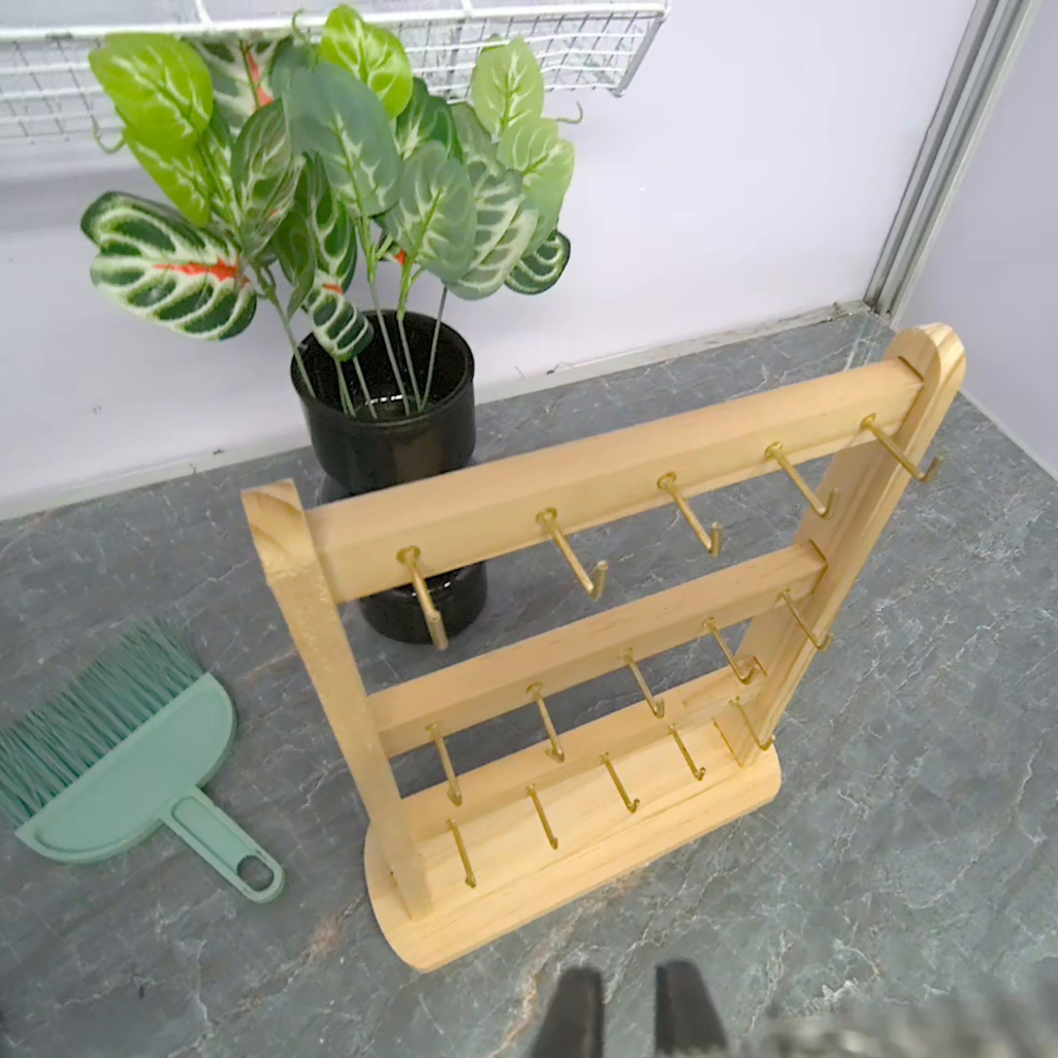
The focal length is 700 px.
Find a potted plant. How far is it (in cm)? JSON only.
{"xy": [341, 183], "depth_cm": 31.9}
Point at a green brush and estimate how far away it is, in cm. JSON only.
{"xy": [93, 771], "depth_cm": 40.1}
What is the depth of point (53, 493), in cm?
52.6
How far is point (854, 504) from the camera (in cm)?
28.7
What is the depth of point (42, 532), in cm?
50.3
